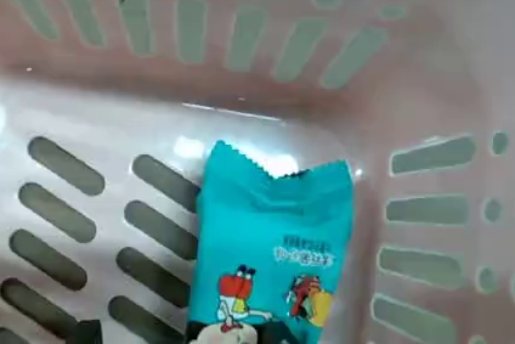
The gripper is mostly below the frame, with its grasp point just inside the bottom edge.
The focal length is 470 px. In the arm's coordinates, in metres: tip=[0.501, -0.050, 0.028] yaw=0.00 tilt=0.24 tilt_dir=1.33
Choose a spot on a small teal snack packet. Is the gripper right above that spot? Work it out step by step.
Small teal snack packet: at (275, 232)
Where the gripper would land: (187, 335)
Offset right in the picture ≈ 0.027 m
Offset up in the picture ≈ 0.033 m
Picture right, in the arm's axes = (cos(yaw), sin(yaw)) = (cos(0.00), sin(0.00)) = (1.000, 0.000)
Picture up, in the arm's axes = (-sin(yaw), cos(yaw)) = (0.000, 1.000)
Move = offset right * picture right + offset up * picture up = 0.027 * (1.000, 0.000) + 0.033 * (0.000, 1.000) = (0.027, 0.033) m
New position = tip + move = (0.501, -0.050) + (0.027, 0.033) = (0.528, -0.017) m
Length of the move = sqrt(0.027^2 + 0.033^2) = 0.043 m
Lined up (within 0.02 m)? 0.043 >= 0.02, so no
